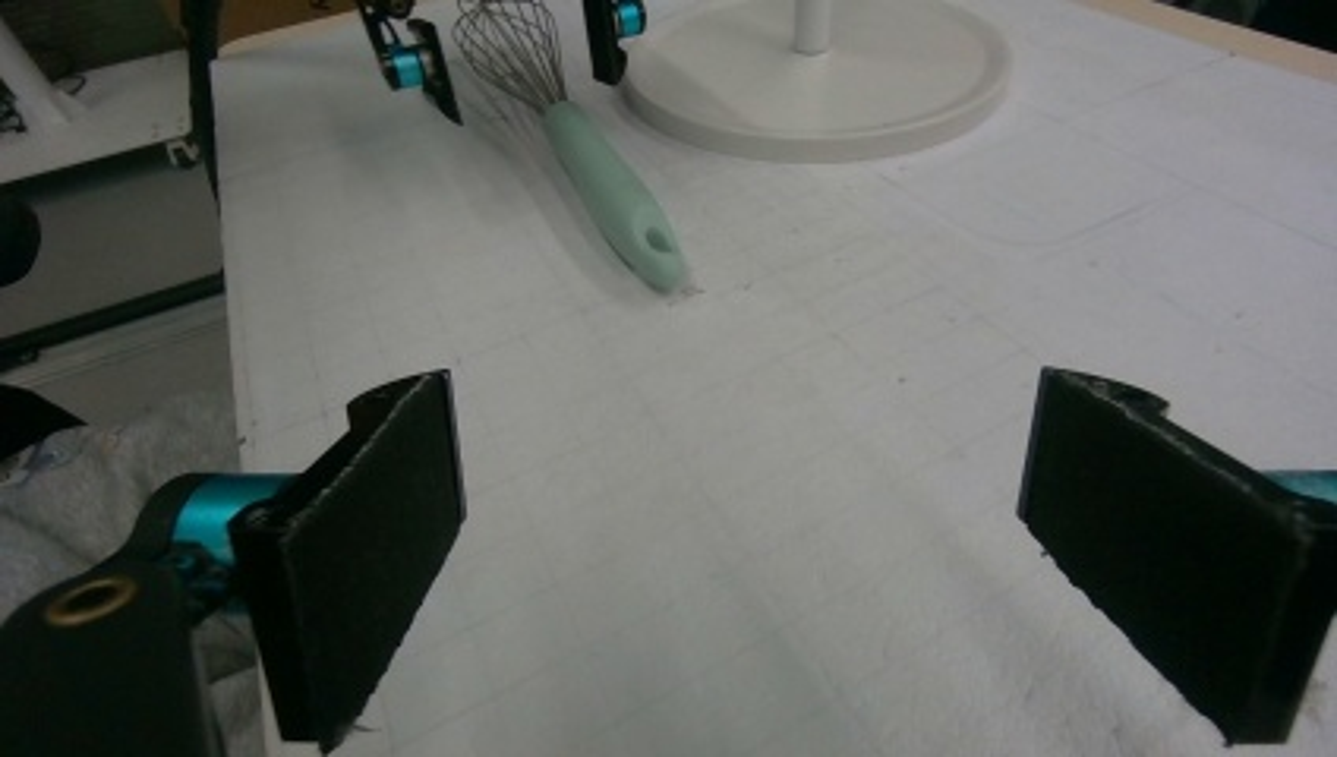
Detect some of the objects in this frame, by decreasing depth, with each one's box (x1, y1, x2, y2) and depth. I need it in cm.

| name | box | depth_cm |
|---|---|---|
| green handled whisk | [454, 0, 687, 293] | 44.0 |
| white round stand | [624, 0, 1009, 161] | 36.0 |

